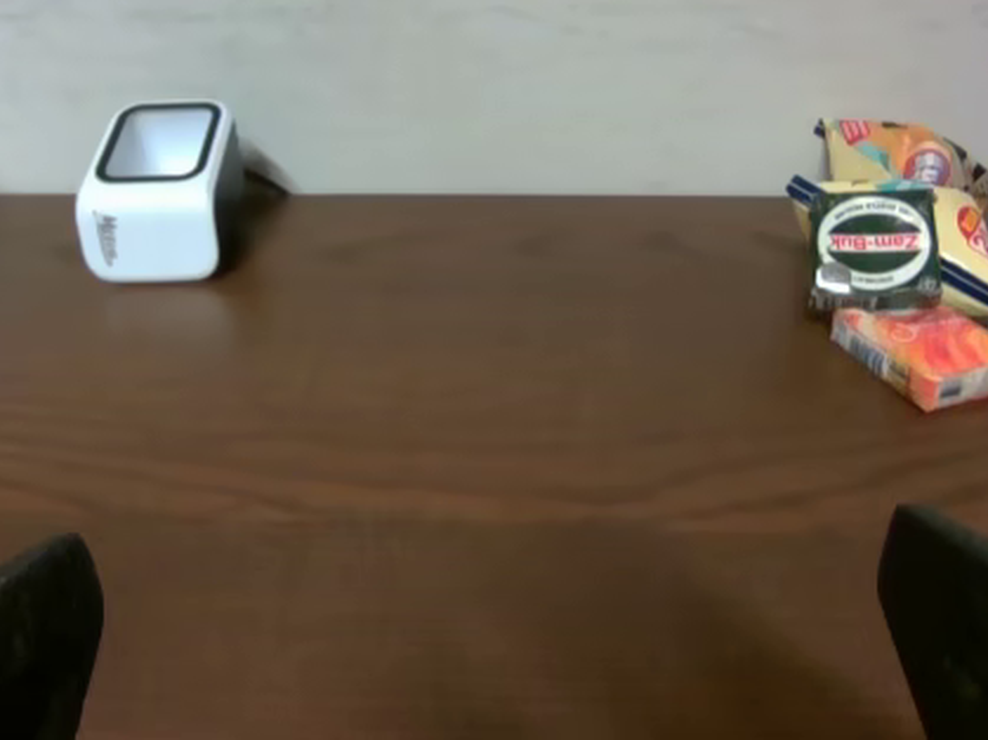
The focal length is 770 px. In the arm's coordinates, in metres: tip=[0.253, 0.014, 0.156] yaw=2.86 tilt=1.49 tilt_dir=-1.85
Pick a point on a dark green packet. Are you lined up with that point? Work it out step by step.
Dark green packet: at (875, 267)
Going straight down, the gripper lands: below the image
Offset right in the image: about 0.212 m
Offset up in the image: about 0.307 m
Image right, in the arm's axes = (cos(yaw), sin(yaw)) = (cos(2.86), sin(2.86)) = (-0.961, 0.278)
Image up, in the arm's axes = (-sin(yaw), cos(yaw)) = (-0.278, -0.961)
Move = offset right * image right + offset up * image up = 0.212 * (-0.961, 0.278) + 0.307 * (-0.278, -0.961) = (-0.289, -0.236) m
New position = tip + move = (0.253, 0.014) + (-0.289, -0.236) = (-0.036, -0.222) m
Distance to move = sqrt((-0.289)^2 + (-0.236)^2) = 0.373 m
Lined up (within 0.02 m)? 0.373 >= 0.02, so no
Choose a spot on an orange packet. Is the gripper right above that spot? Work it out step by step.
Orange packet: at (934, 354)
Going straight down, the gripper lands: below the image
Offset right in the image: about 0.223 m
Offset up in the image: about 0.253 m
Image right, in the arm's axes = (cos(yaw), sin(yaw)) = (cos(2.86), sin(2.86)) = (-0.961, 0.278)
Image up, in the arm's axes = (-sin(yaw), cos(yaw)) = (-0.278, -0.961)
Move = offset right * image right + offset up * image up = 0.223 * (-0.961, 0.278) + 0.253 * (-0.278, -0.961) = (-0.285, -0.181) m
New position = tip + move = (0.253, 0.014) + (-0.285, -0.181) = (-0.032, -0.167) m
Distance to move = sqrt((-0.285)^2 + (-0.181)^2) = 0.338 m
Lined up (within 0.02 m)? 0.338 >= 0.02, so no
